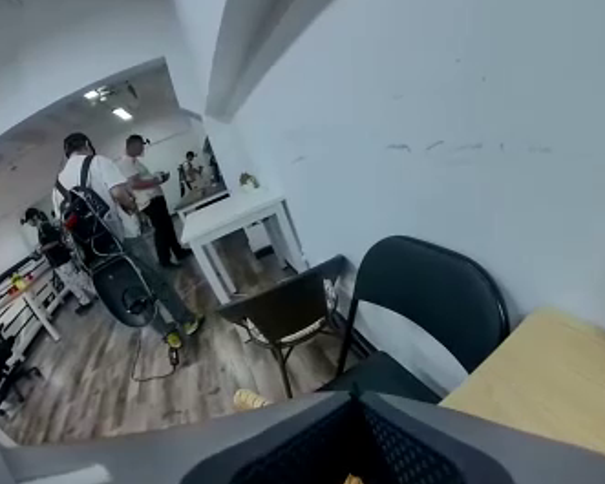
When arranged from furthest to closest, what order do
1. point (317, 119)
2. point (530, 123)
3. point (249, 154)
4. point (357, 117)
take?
point (249, 154), point (317, 119), point (357, 117), point (530, 123)

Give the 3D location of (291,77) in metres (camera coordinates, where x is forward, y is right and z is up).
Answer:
(0.852, -0.053, 0.542)

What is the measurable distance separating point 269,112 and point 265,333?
0.938 m

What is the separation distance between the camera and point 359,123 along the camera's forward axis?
614 millimetres

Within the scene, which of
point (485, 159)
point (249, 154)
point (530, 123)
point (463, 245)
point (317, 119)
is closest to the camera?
point (530, 123)

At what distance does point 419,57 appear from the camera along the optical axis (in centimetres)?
37.7

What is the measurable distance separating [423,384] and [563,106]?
0.690m

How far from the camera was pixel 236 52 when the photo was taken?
43.18 inches

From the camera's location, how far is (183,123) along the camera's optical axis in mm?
6174

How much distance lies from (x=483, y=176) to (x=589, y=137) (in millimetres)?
170

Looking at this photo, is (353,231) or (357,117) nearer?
(357,117)

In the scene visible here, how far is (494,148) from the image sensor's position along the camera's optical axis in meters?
0.321

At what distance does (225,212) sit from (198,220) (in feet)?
0.724

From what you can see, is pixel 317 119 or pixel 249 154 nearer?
pixel 317 119

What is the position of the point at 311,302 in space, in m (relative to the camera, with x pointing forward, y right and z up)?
(0.933, 0.028, -0.207)

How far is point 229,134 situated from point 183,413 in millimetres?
2109

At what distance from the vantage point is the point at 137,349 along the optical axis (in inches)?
80.26

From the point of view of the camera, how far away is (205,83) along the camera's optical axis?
1.612m

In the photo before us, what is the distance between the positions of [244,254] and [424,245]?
260.8cm

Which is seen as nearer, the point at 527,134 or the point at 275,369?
the point at 527,134

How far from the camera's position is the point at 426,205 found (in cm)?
50.7

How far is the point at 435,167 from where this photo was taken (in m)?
0.444

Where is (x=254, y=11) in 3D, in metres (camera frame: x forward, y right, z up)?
(0.757, -0.183, 0.733)
